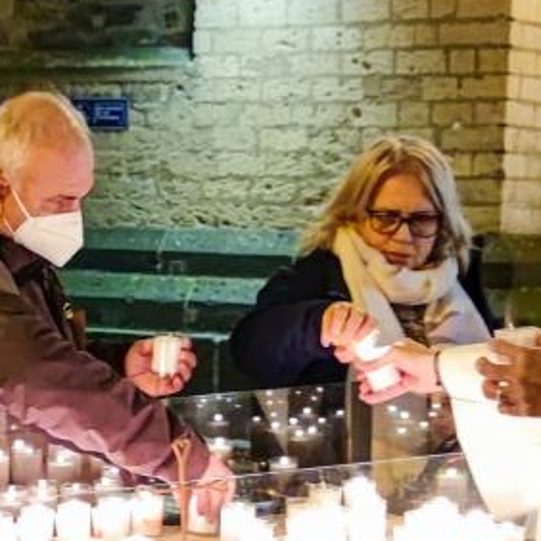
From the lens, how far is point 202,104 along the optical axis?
372 inches

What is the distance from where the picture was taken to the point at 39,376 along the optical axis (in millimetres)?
3305

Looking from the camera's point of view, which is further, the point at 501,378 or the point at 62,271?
the point at 62,271

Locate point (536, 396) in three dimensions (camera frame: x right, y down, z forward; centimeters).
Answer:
(39, 19, 252)

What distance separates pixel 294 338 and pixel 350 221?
0.37m

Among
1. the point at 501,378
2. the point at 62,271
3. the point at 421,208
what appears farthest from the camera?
the point at 62,271

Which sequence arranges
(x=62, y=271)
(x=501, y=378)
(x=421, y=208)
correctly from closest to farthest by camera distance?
(x=501, y=378), (x=421, y=208), (x=62, y=271)

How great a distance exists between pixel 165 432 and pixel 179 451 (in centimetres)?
6

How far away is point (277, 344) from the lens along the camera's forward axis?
4.48 meters

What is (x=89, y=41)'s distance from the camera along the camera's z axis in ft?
32.4

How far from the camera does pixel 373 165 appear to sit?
4562mm

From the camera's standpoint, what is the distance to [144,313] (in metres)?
9.54

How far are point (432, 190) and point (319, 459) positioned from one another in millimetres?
1193

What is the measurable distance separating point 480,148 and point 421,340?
14.4 ft

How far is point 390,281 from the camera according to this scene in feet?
14.7

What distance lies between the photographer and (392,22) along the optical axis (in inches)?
350

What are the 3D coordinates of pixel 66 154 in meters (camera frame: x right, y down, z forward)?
(-0.44, -0.25, 3.64)

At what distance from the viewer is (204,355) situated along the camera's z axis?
30.2ft

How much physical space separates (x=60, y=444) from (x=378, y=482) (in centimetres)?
66

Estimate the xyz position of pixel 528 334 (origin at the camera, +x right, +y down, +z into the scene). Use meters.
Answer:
(0.39, 0.10, 2.59)

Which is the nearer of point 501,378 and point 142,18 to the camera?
point 501,378

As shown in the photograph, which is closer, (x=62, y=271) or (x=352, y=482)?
(x=352, y=482)

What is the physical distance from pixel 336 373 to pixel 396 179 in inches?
21.3
